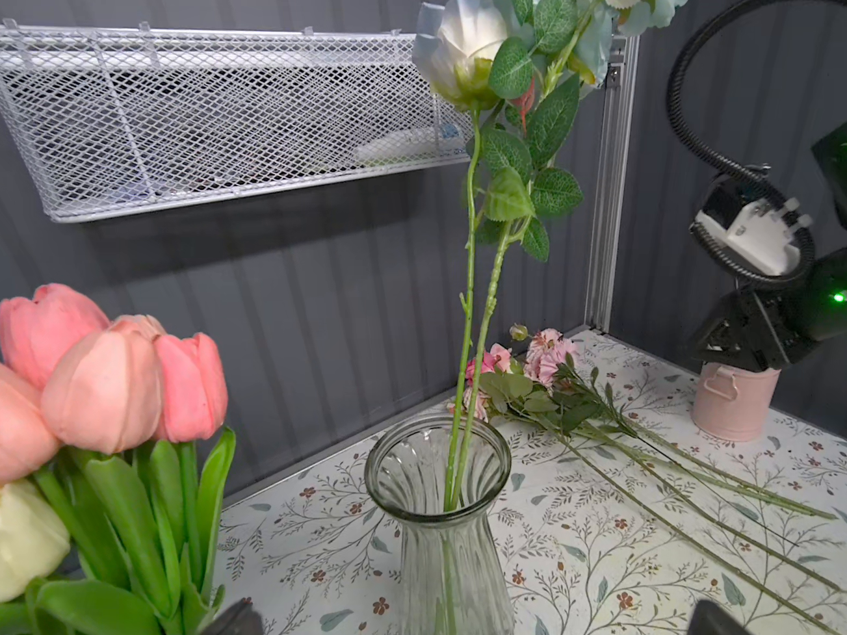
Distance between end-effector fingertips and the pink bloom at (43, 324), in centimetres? 18.3
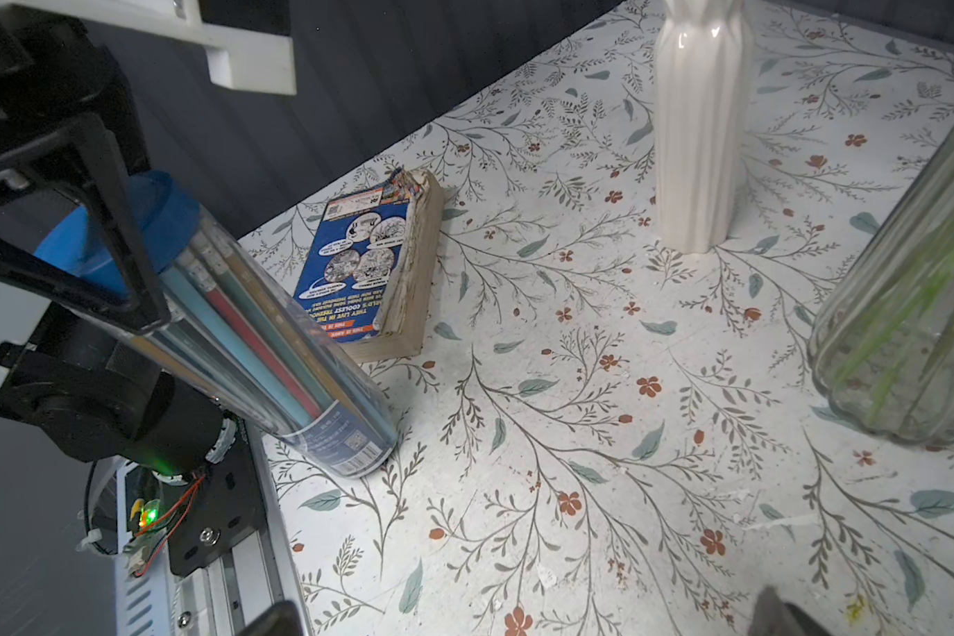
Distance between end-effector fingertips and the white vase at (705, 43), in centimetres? 29.3
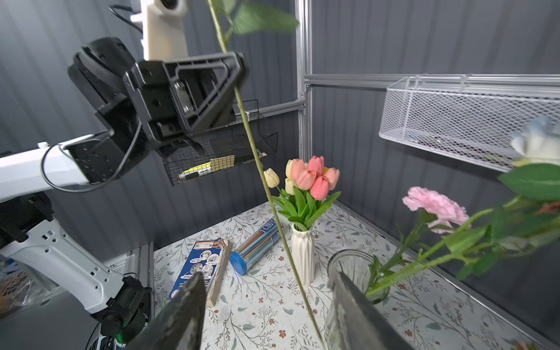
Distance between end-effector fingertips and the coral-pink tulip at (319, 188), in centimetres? 29.9
